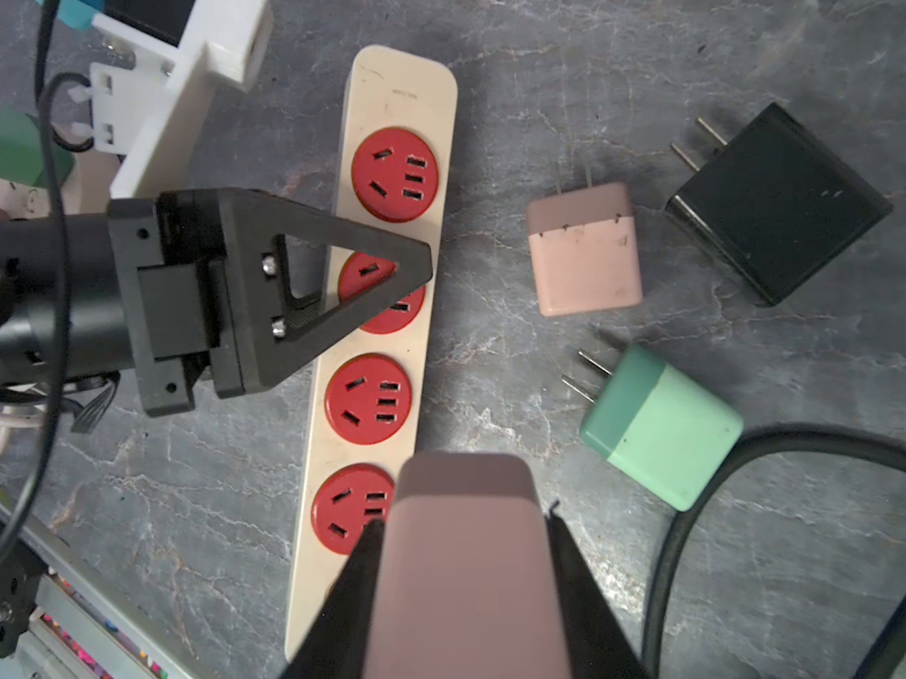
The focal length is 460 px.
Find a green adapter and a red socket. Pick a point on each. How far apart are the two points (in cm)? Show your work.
Green adapter: pixel (661, 428), depth ≈ 16.9 cm
Red socket: pixel (393, 170), depth ≈ 18.8 cm
Offset in the image plane ≈ 13.7 cm
Depth offset = 18.8 − 16.9 = 1.9 cm
Total distance = √(offset in the image plane² + depth offset²) = √(13.7² + 1.9²) = 13.8 cm
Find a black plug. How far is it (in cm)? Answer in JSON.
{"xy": [775, 204], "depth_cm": 16.0}
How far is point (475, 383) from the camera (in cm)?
22.1
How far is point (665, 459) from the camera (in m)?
0.169
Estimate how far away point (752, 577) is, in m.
0.182
